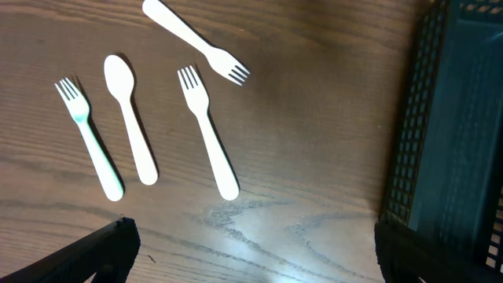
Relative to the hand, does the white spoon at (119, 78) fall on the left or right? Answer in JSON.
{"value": "left"}
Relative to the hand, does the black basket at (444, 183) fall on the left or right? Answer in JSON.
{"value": "right"}
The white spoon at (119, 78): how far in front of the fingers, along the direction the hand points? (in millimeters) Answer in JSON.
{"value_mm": 242}
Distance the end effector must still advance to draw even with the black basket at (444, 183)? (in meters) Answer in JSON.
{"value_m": 0.16}
